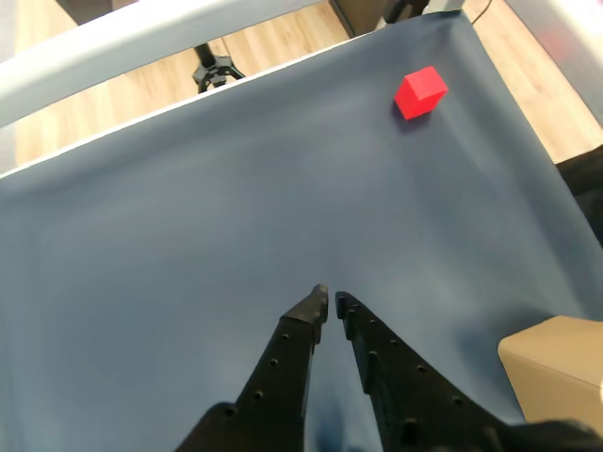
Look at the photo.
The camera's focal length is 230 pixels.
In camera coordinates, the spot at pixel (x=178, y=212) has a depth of 228 millimeters.
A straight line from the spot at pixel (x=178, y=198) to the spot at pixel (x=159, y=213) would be 23 millimeters long.
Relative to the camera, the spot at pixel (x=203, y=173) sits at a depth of 233 millimeters.
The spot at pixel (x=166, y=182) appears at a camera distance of 233 millimeters.
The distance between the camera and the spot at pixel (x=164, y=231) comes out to 225 millimeters.
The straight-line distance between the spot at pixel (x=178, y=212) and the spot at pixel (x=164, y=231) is 22 millimeters.
